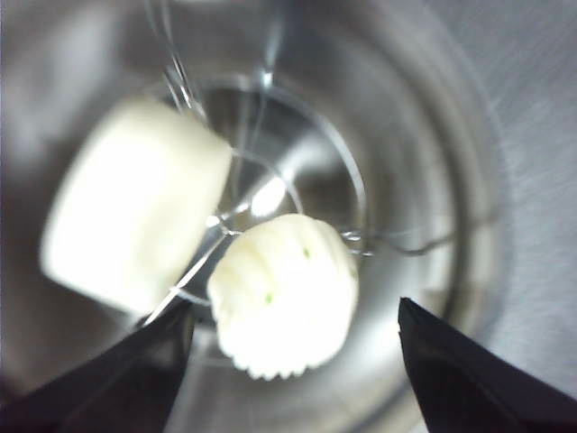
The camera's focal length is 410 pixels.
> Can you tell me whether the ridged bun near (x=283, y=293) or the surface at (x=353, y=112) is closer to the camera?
The ridged bun near (x=283, y=293) is closer.
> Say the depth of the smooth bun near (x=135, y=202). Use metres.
Roughly 0.113 metres from the viewpoint.
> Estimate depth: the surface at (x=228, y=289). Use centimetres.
I'd estimate 13.2 centimetres.
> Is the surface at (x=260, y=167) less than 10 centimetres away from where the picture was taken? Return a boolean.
False
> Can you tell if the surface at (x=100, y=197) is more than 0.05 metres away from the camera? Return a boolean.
True
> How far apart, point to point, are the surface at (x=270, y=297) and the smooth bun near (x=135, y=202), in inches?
Looks like 1.9 inches.
